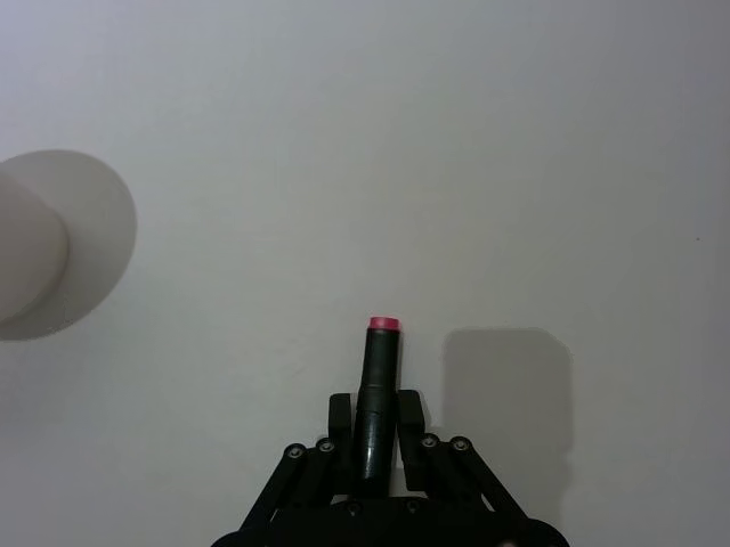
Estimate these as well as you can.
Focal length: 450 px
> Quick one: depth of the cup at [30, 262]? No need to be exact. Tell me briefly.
Roughly 19 cm.
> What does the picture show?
A black robotic gripper is positioned around a slim black pen-like object with a pink end, above a plain pale surface.
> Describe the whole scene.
A black two-fingered gripper reaches in from the bottom edge, with a dark pen-like object between its fingers. A whitish rounded object is partly in view at the left edge, casting a round shadow. The surface is otherwise plain and pale, with another soft shadow to the right of the gripper.
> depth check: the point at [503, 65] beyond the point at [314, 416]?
Yes
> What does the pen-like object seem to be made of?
Probably plastic
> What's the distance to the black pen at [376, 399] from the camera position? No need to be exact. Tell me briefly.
Approximately 18 cm.
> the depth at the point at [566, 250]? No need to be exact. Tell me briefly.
Approximately 22 cm.
